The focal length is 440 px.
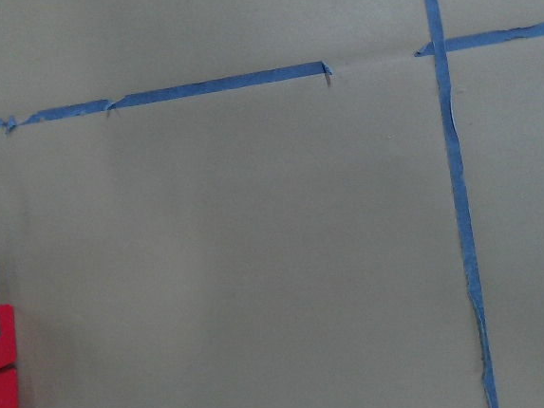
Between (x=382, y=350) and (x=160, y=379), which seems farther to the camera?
(x=160, y=379)

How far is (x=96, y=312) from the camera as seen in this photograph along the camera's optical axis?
0.371 meters

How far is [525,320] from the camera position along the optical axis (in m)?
0.322

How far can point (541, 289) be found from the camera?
0.321 meters

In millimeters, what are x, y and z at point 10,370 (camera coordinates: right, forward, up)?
(-219, 372, -140)

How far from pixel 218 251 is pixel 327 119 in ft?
0.454

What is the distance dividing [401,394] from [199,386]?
15.9 centimetres

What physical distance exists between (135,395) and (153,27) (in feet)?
1.010

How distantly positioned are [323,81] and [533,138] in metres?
0.166

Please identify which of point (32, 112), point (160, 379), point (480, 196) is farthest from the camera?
point (32, 112)

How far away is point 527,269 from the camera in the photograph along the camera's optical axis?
0.323 metres

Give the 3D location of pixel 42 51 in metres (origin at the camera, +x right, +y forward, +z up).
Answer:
(-0.201, 0.390, 0.133)

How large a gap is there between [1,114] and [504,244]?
43.2 centimetres

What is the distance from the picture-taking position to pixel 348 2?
35.3 cm

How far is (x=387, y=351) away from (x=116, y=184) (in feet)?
0.849

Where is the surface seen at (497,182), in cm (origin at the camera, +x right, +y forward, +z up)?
(17.1, 33.0, 1.6)

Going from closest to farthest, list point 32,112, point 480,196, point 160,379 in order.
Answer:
point 480,196, point 160,379, point 32,112

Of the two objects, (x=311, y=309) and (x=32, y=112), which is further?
(x=32, y=112)

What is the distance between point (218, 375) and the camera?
1.159ft

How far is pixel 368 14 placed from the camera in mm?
350

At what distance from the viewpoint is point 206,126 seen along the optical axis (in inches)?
14.36

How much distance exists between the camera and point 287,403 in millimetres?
344

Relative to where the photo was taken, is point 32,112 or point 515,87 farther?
point 32,112
